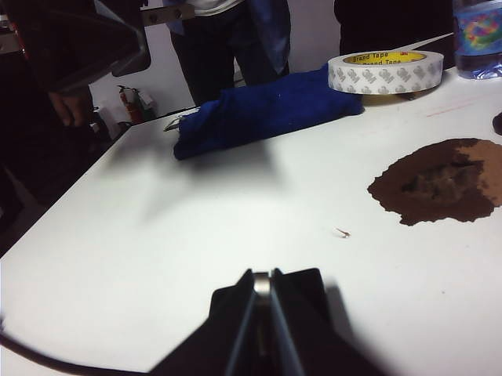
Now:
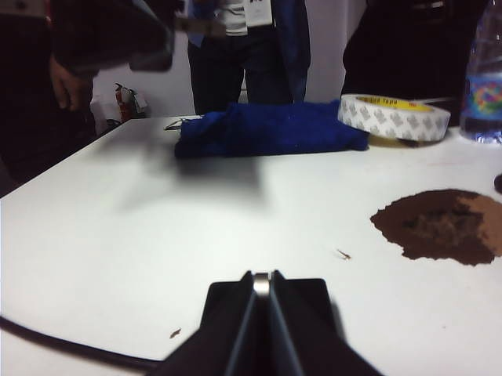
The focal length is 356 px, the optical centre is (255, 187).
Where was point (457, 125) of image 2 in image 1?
[453, 66]
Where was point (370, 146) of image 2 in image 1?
[366, 108]
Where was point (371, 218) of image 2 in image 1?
[368, 188]
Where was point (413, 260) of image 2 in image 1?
[411, 226]
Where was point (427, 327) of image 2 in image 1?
[427, 294]
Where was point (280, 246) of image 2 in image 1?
[281, 235]
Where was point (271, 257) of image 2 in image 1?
[274, 248]
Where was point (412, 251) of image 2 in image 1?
[410, 217]
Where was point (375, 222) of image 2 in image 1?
[372, 192]
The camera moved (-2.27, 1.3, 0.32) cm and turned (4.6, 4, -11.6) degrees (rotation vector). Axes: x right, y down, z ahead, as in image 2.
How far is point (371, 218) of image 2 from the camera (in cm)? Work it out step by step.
Same point in image 1: (368, 188)
Lens distortion: small
With the camera's turn undone = (368, 188) rotated by (-4.6, -4, 11.6) degrees = (337, 236)
Disparity in x = 337 − 371 = -34 px
Pixels from centre = 337 − 255 = 82 px
Depth = (focal length × move right − pixels from centre × move ahead) / disparity = (356 × (-2.27) − 82 × 0.32) / (-34) = (-808.12 − 26.24) / (-34) = -834.36 / (-34) = 24.5 cm
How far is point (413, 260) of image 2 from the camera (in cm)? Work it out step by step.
Same point in image 1: (411, 226)
Lens distortion: small
With the camera's turn undone = (411, 226) rotated by (-4.6, -4, 11.6) degrees = (371, 282)
Disparity in x = 371 − 413 = -42 px
Pixels from centre = 371 − 255 = 116 px
Depth = (focal length × move right − pixels from centre × move ahead) / disparity = (356 × (-2.27) − 116 × 0.32) / (-42) = (-808.12 − 37.12) / (-42) = -845.24 / (-42) = 20.1 cm
